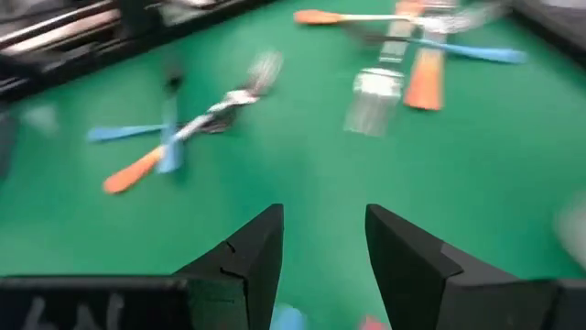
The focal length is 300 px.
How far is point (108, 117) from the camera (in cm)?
32.3
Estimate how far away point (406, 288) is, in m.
0.074
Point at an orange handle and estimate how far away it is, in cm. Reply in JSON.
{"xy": [126, 177], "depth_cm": 27.6}
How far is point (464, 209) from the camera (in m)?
0.216
